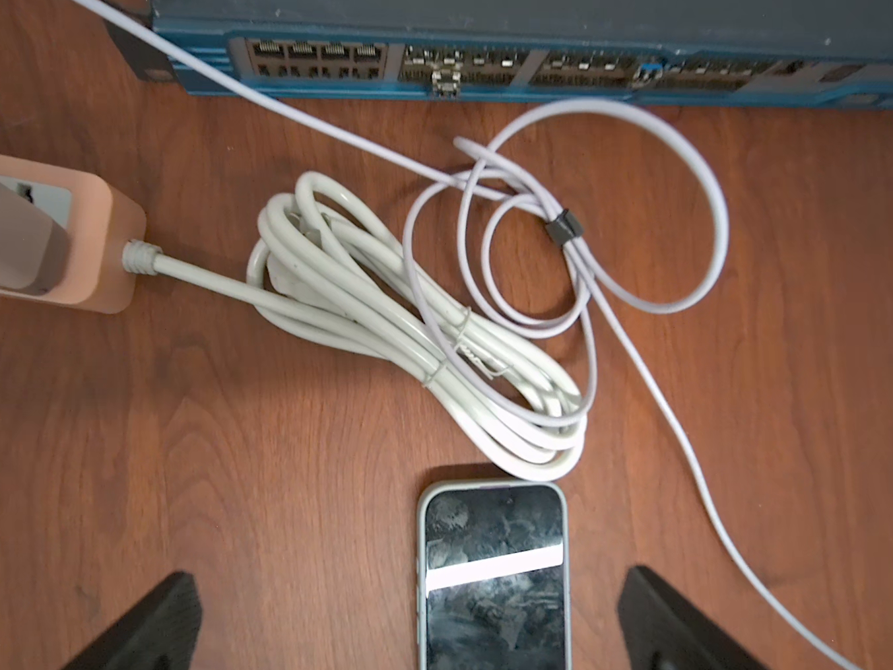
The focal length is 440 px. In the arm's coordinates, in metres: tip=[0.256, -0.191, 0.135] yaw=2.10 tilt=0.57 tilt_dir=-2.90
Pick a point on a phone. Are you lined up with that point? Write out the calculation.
Phone: at (496, 661)
Spot straight below the gripper: (369, 462)
Offset right in the picture ≈ 0.061 m
Offset up in the picture ≈ -0.090 m
Picture right, in the arm's axes = (cos(yaw), sin(yaw)) = (cos(2.10), sin(2.10)) = (-0.505, 0.863)
Picture up, in the arm's axes = (-sin(yaw), cos(yaw)) = (-0.863, -0.505)
Move = offset right * picture right + offset up * picture up = 0.061 * (-0.505, 0.863) + (-0.090) * (-0.863, -0.505) = (0.047, 0.098) m
New position = tip + move = (0.256, -0.191) + (0.047, 0.098) = (0.303, -0.093) m
Distance to move = sqrt(0.047^2 + 0.098^2) = 0.109 m
Lined up (within 0.02 m)? 0.109 >= 0.02, so no
